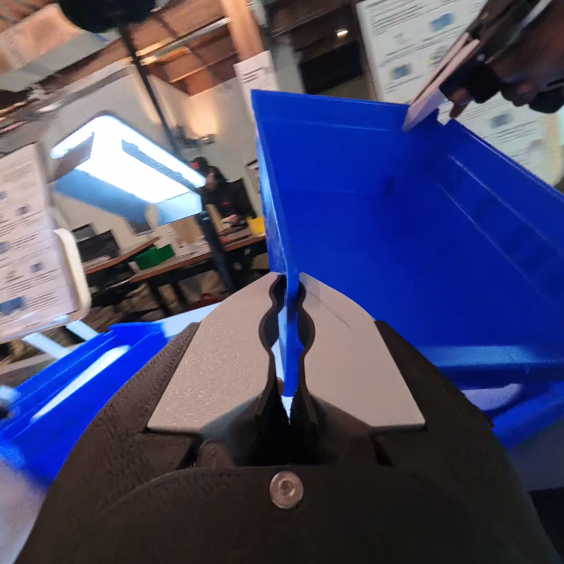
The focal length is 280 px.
Farther one, the blue bin at 444,251 or the point at 114,403?
A. the point at 114,403 B. the blue bin at 444,251
Answer: B. the blue bin at 444,251
From the viewpoint of this shot, is the point at 533,12 under 0.14 meters away?
A. Yes B. No
Answer: B. No
Please report how much more distance separates the camera from the point at 291,13 than from the point at 85,50.
A. 2.842 meters B. 4.176 meters C. 6.137 meters D. 1.934 meters
Answer: D. 1.934 meters
How much distance separates the camera from the point at 34,10?
A. 1.599 meters B. 3.163 meters
Answer: B. 3.163 meters
Estimate depth: the point at 437,127.
A. 2.026 meters B. 0.583 meters C. 1.086 meters D. 0.312 meters
Answer: D. 0.312 meters
Range to the point at 59,173?
A. 0.643 meters B. 0.378 meters
Answer: A. 0.643 meters
